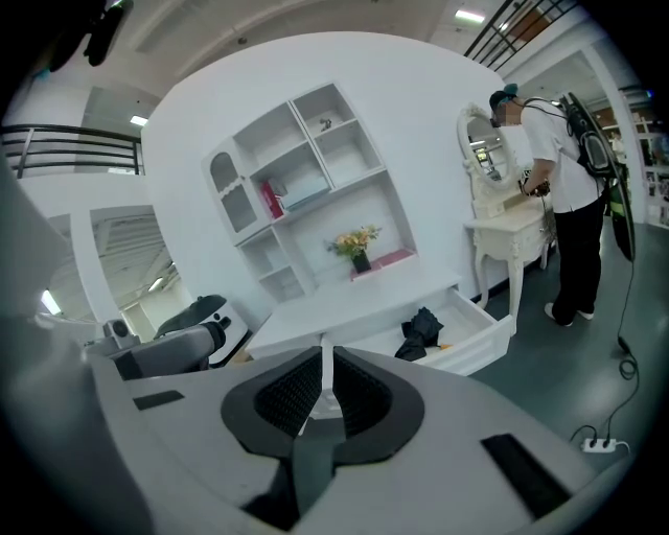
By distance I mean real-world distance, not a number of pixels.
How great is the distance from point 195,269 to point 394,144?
79.30 inches

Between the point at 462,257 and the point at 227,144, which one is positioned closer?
the point at 227,144

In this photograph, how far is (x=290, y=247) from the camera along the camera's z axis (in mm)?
985

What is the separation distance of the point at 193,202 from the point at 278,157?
102.1cm

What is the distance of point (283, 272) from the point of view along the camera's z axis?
3.904 ft

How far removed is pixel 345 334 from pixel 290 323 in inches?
12.08

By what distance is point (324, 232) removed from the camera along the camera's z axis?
1082 millimetres

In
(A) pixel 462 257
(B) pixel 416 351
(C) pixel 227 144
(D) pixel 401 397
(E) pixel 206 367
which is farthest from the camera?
(A) pixel 462 257

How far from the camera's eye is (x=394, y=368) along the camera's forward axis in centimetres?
7.3

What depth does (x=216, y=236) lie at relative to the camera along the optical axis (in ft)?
3.842

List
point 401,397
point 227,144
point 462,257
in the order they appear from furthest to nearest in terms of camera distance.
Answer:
point 462,257
point 227,144
point 401,397

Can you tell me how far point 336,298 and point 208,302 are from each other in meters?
0.926

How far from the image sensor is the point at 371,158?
0.800 metres

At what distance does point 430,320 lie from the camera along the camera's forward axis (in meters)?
0.462

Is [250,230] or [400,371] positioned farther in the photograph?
[250,230]

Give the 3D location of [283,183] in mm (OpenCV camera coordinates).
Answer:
(-341, -596, 1007)

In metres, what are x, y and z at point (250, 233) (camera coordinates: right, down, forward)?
(-0.492, -0.208, 0.876)

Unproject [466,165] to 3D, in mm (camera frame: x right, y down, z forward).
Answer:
(1006, -769, 846)

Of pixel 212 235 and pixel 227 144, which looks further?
pixel 212 235

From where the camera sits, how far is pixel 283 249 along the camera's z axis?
0.899 m

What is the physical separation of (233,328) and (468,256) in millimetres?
1930

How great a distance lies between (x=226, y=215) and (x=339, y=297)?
84.8 cm

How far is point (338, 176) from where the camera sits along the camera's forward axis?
0.973 metres
